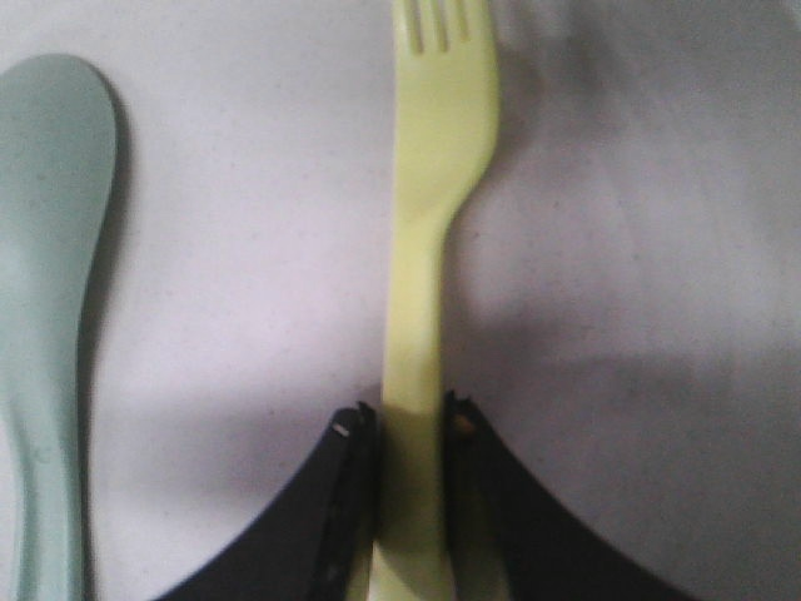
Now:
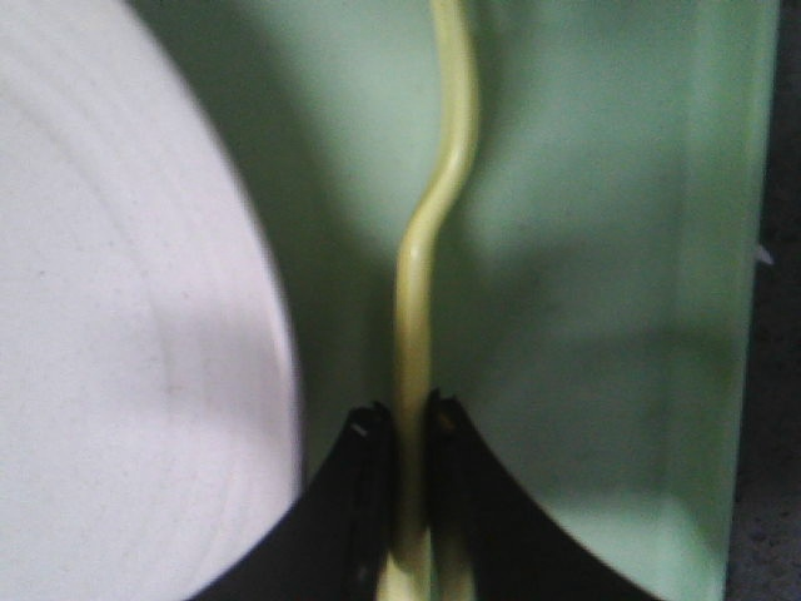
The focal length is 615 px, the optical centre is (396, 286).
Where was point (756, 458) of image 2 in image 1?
out of view
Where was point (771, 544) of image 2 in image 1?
out of view
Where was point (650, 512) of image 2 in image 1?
out of view
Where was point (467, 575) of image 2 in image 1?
on the gripper
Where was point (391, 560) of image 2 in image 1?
on the gripper
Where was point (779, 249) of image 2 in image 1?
out of view
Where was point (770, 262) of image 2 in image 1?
out of view
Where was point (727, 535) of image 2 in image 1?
out of view
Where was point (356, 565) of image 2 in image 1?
on the gripper
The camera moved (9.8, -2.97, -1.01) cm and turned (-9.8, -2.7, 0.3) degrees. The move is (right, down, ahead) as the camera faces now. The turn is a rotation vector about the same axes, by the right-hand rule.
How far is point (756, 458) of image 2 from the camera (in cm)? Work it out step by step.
Match in image 1: out of view, so can't triangulate
Estimated depth ~ 12.4 cm
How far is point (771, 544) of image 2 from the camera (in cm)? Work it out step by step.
Match in image 1: out of view, so can't triangulate
Estimated depth ~ 12.7 cm
